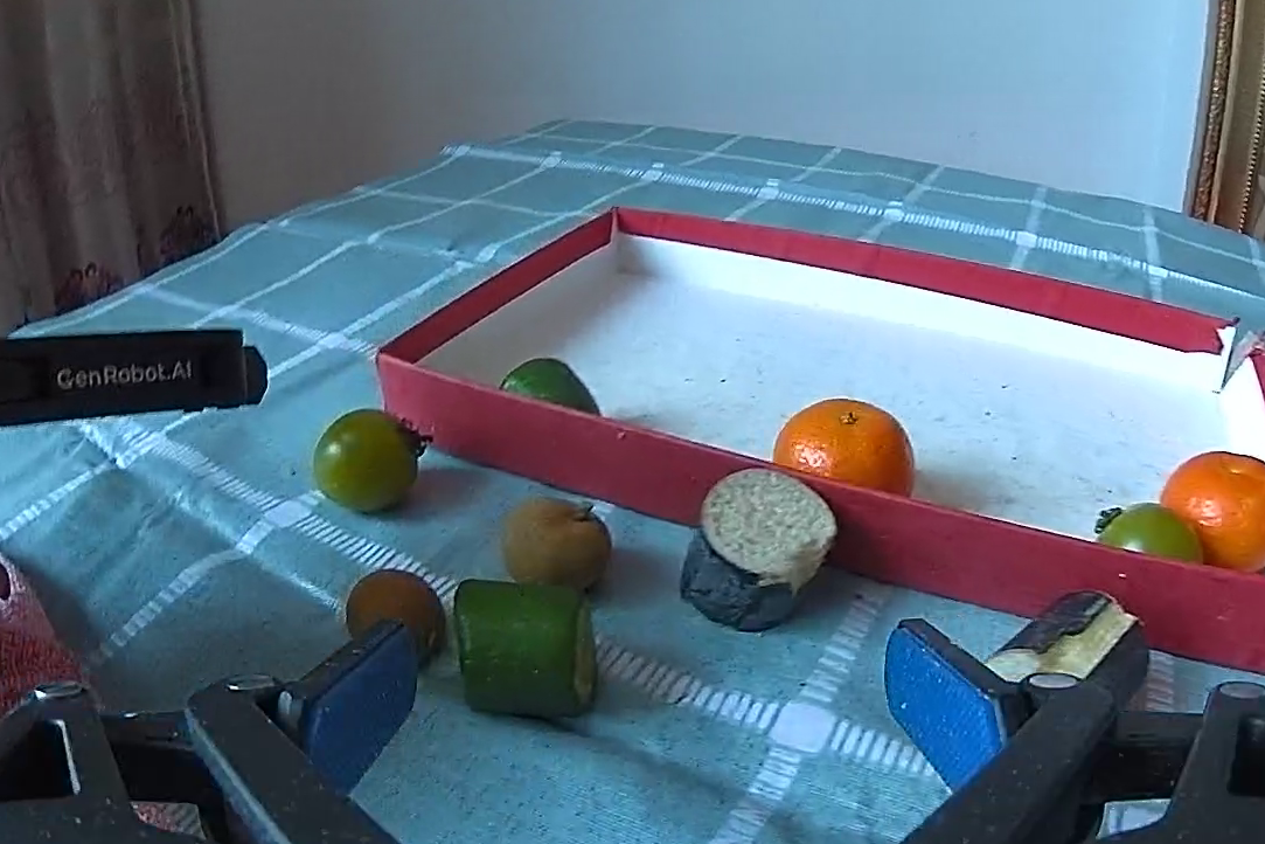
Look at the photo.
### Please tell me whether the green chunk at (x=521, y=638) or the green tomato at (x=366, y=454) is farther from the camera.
The green tomato.

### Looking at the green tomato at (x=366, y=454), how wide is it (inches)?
About 1.3 inches.

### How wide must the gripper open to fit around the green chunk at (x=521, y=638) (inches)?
About 1.2 inches.

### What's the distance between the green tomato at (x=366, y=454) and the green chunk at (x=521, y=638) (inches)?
About 4.0 inches.

